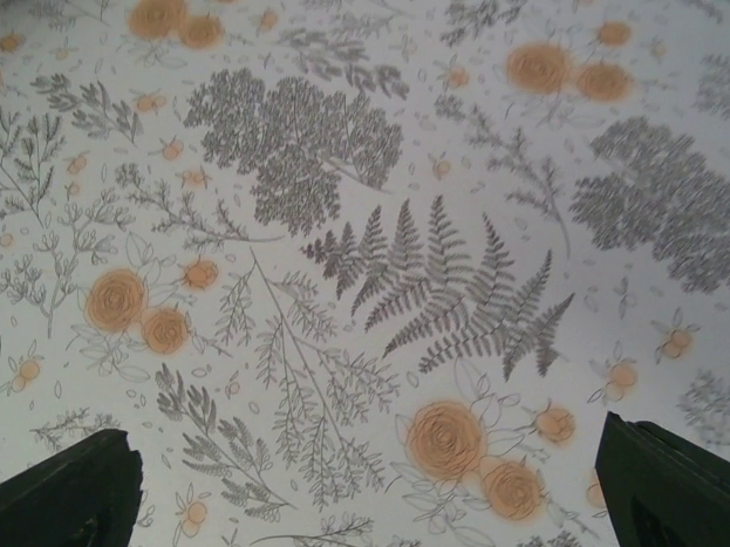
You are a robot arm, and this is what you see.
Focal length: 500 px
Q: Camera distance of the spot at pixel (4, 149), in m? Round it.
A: 0.36 metres
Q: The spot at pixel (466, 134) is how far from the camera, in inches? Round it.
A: 12 inches
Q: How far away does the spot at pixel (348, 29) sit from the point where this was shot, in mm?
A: 351 millimetres
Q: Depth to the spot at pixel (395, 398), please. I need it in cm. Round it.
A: 27 centimetres
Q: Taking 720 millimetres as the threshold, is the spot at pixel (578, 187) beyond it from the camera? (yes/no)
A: no
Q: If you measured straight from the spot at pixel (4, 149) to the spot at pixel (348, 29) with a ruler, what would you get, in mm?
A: 259 millimetres
